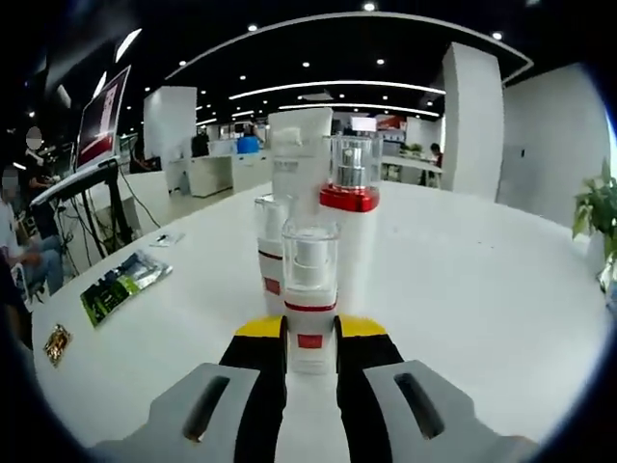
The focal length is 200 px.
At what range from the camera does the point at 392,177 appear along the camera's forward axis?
14.509 feet

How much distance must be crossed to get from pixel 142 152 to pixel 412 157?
608.1cm

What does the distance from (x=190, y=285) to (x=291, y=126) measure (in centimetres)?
22.1

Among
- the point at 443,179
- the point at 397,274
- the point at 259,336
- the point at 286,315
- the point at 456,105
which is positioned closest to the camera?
the point at 259,336

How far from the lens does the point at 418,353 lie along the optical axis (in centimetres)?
14.0

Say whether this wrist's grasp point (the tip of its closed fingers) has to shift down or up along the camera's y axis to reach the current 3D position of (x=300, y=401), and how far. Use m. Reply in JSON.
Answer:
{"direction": "down", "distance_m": 0.071}

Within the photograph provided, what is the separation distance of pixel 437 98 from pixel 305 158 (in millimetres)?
6140

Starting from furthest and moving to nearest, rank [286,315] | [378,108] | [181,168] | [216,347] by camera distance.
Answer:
[378,108], [181,168], [216,347], [286,315]

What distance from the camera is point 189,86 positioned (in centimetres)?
329.6

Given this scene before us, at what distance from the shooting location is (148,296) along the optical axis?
0.188 meters

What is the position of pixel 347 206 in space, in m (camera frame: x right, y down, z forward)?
(0.023, -0.013, 0.128)

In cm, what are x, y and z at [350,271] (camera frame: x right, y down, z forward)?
(2.9, 3.2, 14.3)

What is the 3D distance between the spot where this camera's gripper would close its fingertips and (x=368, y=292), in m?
0.114

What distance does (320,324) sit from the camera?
103mm

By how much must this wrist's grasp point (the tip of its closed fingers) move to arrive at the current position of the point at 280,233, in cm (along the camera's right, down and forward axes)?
(-3.3, -5.1, 1.6)

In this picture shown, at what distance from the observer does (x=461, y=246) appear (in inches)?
12.50

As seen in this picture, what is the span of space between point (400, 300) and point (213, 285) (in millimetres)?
226

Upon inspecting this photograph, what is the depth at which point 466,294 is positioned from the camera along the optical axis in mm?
200

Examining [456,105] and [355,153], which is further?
[456,105]

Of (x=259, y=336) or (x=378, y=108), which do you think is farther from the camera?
(x=378, y=108)

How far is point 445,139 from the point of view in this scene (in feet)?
6.931

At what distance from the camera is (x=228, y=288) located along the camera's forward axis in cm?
22.4

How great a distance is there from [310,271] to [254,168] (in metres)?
2.786

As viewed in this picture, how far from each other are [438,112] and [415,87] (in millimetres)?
1589

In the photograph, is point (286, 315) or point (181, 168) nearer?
point (286, 315)

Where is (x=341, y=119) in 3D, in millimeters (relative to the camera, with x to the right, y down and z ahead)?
(836, -2920, 4899)

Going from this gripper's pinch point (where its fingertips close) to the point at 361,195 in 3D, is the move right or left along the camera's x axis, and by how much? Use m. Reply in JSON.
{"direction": "right", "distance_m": 0.021}
